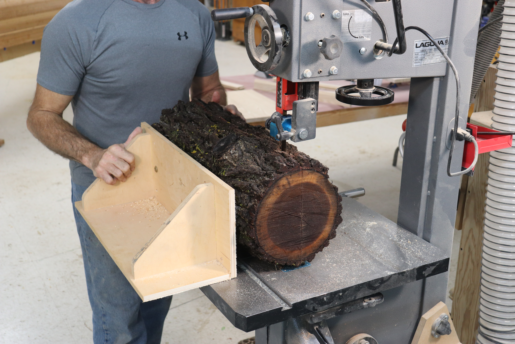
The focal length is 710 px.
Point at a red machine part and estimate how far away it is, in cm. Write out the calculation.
Position in the image: (484, 143)
Edge pixels: (463, 152), (511, 135)
Apparent size = sqrt((511 - 463)^2 + (152 - 135)^2) = 51 px
True size: about 14.8 cm
Distance = focal length * true size / apparent size = 710 * 14.8 / 51 = 206.0 cm
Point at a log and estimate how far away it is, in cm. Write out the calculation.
Position in the image: (260, 181)
Edge pixels: (178, 102), (326, 245)
Apparent size = sqrt((326 - 178)^2 + (245 - 102)^2) = 206 px
True size: about 54.9 cm
Distance = focal length * true size / apparent size = 710 * 54.9 / 206 = 189.2 cm
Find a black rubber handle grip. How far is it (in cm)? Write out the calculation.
Position in the image: (230, 13)
Edge pixels: (211, 15), (253, 11)
Apparent size = sqrt((253 - 211)^2 + (15 - 11)^2) = 42 px
True size: about 10.2 cm
Distance = focal length * true size / apparent size = 710 * 10.2 / 42 = 172.4 cm
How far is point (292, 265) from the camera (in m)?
1.938
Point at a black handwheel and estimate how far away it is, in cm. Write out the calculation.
Position in the image: (266, 38)
Edge pixels: (261, 4), (265, 71)
Apparent size = sqrt((265 - 261)^2 + (71 - 4)^2) = 67 px
True size: about 16.2 cm
Distance = focal length * true size / apparent size = 710 * 16.2 / 67 = 171.7 cm
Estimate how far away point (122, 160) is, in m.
2.267
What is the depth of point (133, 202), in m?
2.352
